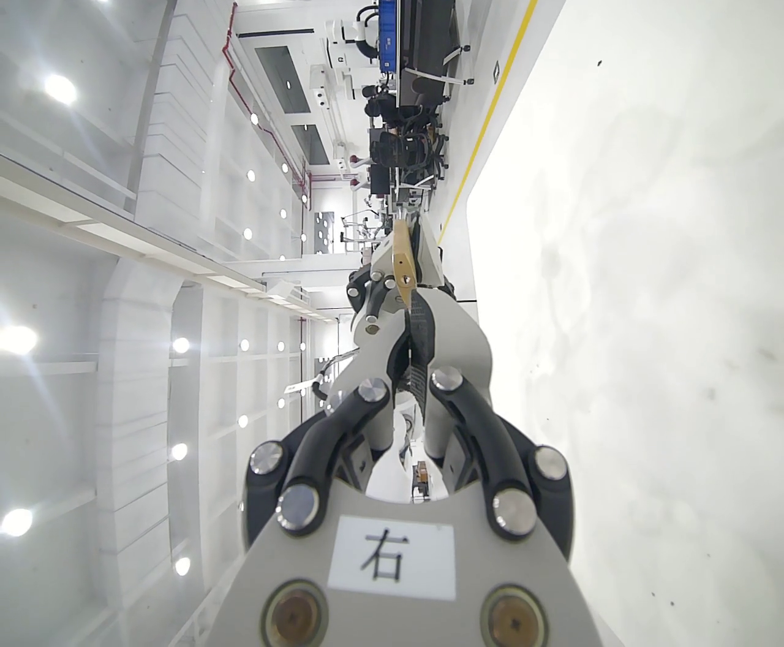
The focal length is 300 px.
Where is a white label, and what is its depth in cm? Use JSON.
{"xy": [380, 556], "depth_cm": 5.2}
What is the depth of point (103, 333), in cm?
278.9
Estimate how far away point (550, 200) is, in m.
0.305
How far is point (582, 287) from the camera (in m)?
0.264
